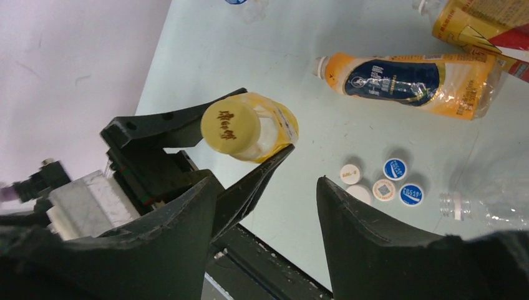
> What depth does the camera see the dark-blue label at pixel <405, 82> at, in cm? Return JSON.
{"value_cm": 31.1}
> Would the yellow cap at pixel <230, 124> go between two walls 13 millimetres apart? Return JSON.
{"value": false}
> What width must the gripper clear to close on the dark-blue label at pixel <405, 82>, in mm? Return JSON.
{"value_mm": 46}
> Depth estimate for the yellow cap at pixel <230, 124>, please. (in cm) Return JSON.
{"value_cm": 14.3}
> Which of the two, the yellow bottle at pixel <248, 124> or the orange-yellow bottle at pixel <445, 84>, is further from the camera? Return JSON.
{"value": "orange-yellow bottle"}
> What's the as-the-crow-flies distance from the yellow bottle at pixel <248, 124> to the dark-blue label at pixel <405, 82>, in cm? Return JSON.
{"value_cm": 24.7}
